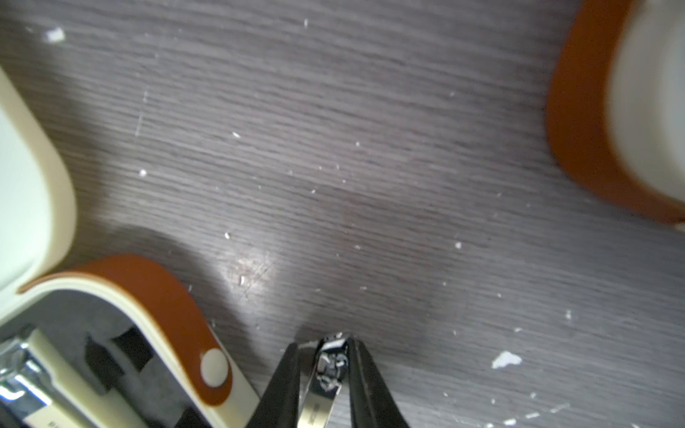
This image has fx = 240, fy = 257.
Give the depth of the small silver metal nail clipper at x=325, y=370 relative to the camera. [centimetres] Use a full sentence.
The small silver metal nail clipper at x=325, y=370 appears at a camera distance of 9.2 cm.
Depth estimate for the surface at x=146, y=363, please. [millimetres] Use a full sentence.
The surface at x=146, y=363 sits 87 mm from the camera.
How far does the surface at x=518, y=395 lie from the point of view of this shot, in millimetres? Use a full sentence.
The surface at x=518, y=395 has a depth from the camera of 96 mm.
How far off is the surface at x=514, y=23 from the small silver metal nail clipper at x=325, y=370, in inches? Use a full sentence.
The real-world distance between the small silver metal nail clipper at x=325, y=370 and the surface at x=514, y=23 is approximately 4.9 in.
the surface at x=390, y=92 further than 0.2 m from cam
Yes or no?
no
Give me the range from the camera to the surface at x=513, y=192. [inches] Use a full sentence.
Looking through the camera, the surface at x=513, y=192 is about 3.2 in away.
